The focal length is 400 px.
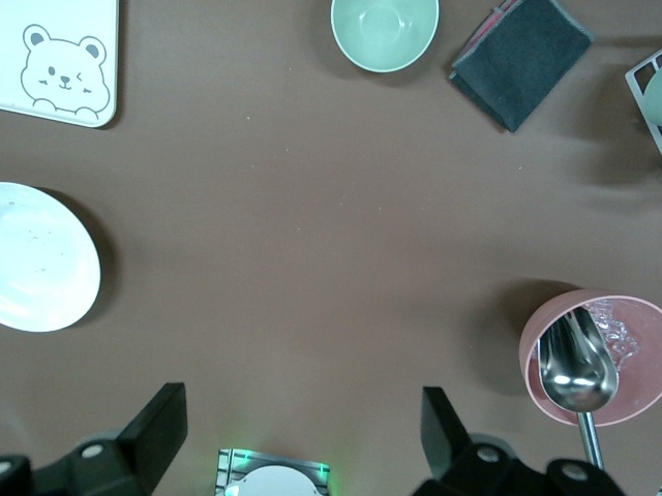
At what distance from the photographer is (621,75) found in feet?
1.66

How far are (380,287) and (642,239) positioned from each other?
381 millimetres

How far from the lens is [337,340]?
2.058 ft

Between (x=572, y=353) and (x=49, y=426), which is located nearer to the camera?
(x=572, y=353)

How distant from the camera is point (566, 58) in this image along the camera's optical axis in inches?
19.31

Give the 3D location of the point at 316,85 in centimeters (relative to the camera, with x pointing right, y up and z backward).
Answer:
(-2.3, 21.4, -51.9)

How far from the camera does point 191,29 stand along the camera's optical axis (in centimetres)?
50.3

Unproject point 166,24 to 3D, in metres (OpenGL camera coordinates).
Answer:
(-0.212, 0.286, -0.502)

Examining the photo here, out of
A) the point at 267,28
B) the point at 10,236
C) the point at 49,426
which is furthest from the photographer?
the point at 49,426

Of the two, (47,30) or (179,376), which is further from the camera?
(179,376)

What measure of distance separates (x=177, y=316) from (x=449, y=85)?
1.697 ft

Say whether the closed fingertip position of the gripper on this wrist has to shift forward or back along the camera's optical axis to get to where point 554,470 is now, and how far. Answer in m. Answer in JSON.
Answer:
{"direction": "back", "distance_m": 0.067}

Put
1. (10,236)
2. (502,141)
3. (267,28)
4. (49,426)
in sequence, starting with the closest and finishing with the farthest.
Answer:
(267,28) → (502,141) → (10,236) → (49,426)

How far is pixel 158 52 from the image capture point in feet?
1.68

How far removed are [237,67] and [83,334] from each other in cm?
48.0

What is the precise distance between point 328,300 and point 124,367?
0.36 m

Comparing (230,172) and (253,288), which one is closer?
(230,172)

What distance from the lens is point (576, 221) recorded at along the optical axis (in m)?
0.56

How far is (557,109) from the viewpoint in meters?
0.52

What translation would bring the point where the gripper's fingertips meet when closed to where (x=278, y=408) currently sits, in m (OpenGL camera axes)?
(-0.081, -0.207, -0.504)

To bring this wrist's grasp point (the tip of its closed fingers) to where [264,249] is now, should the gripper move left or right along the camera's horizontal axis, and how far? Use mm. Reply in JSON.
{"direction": "left", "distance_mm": 91}

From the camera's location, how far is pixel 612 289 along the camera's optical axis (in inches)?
23.25

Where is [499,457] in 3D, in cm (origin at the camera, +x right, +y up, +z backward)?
(4.3, -5.4, -10.2)

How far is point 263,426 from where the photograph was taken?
2.230 ft

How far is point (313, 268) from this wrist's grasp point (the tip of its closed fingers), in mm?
431

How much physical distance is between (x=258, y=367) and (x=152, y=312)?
0.19 m

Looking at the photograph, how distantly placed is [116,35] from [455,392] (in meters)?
0.71
